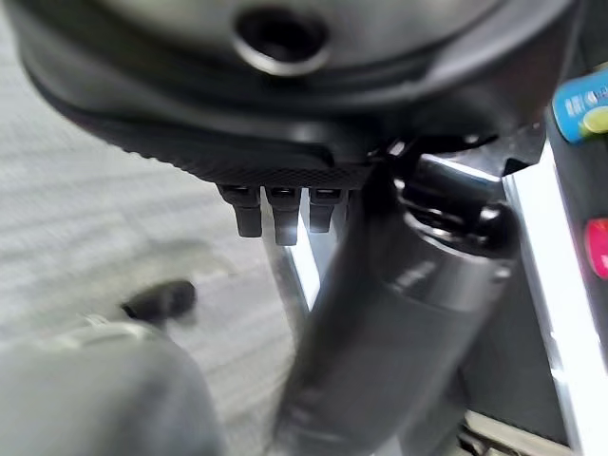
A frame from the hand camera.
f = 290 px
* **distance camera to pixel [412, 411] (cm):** 9.7
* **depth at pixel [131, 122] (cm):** 5.7
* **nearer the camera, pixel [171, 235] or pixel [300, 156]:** pixel [300, 156]
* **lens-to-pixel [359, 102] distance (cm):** 5.5
